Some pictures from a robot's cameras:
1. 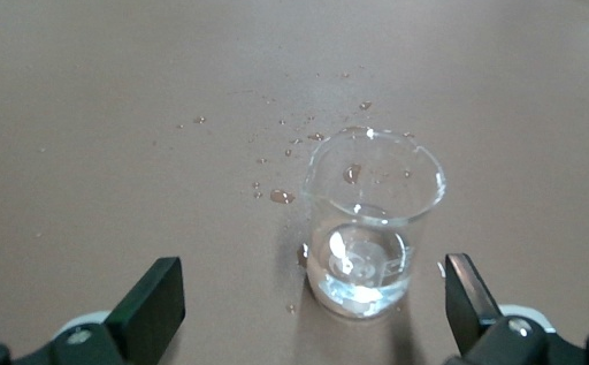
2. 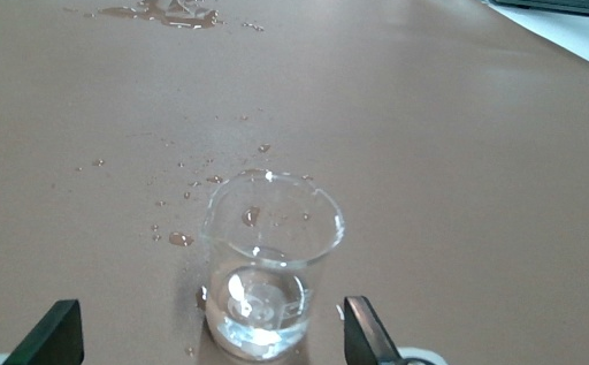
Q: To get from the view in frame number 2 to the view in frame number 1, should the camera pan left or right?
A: left
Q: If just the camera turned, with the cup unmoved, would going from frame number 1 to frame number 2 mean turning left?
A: no
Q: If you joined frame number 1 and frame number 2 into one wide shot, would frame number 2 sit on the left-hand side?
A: no
